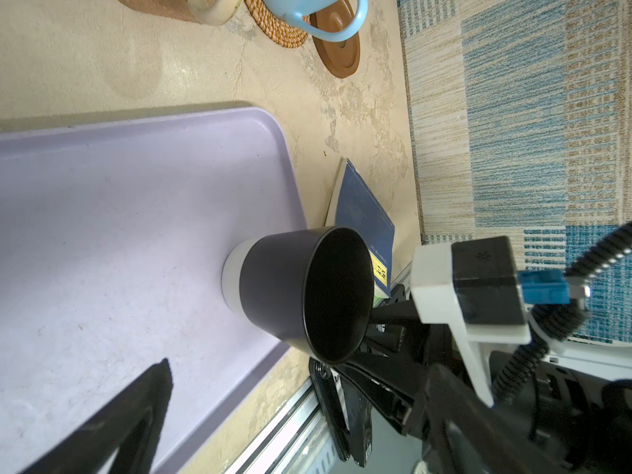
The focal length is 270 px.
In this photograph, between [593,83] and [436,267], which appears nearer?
[436,267]

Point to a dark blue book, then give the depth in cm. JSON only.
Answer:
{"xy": [364, 217], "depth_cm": 40.4}

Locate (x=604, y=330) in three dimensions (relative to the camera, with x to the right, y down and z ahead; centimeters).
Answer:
(54.6, 16.6, 55.2)

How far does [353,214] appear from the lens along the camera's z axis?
0.378m

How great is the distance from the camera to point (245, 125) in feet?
0.791

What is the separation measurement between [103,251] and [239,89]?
0.565 ft

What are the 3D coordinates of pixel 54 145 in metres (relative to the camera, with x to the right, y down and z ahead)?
(-0.146, -0.048, 0.137)

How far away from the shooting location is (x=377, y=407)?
20.8cm

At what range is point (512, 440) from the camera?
0.216 feet

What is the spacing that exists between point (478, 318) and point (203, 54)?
0.260 m

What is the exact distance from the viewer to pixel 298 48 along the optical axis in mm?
305

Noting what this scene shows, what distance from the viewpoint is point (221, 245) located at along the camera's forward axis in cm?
22.2

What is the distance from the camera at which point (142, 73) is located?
0.176 meters

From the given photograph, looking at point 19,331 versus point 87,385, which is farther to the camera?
point 87,385

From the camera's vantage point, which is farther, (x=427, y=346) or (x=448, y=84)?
(x=448, y=84)

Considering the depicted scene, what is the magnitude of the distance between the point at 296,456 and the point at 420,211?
1.846ft

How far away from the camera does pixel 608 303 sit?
53.5 cm

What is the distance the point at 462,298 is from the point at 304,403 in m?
0.254
